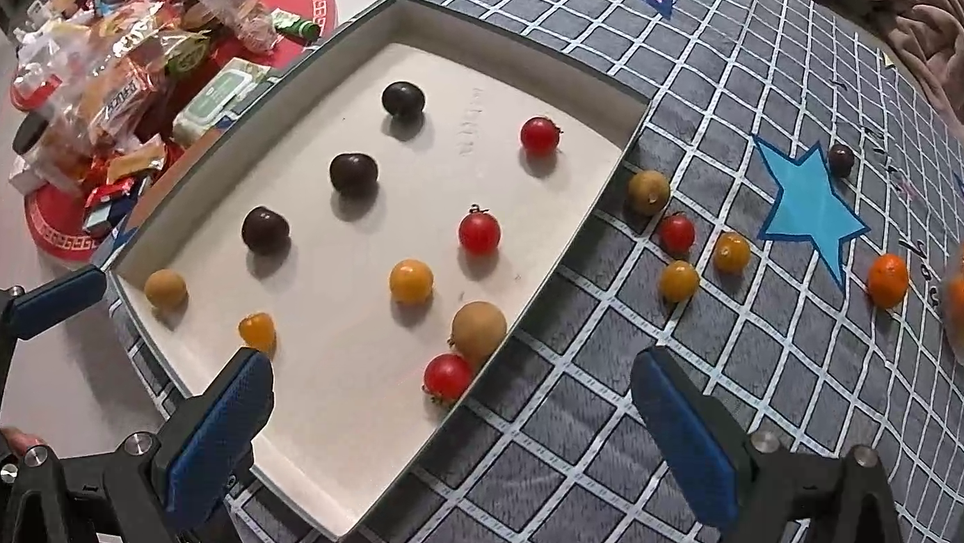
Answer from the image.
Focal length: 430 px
Query: Find the true width of the dark fruit @ (354, 173). (Unit: mm)
Result: Roughly 27 millimetres.
Query: Not the length, the width: how wide is the red tomato @ (478, 233) (mm)?
Result: Roughly 22 millimetres.
Query: Which is farther from the spot the photo was taken from, the dark fruit @ (354, 173) or the white tray @ (354, 418)?
Result: The dark fruit.
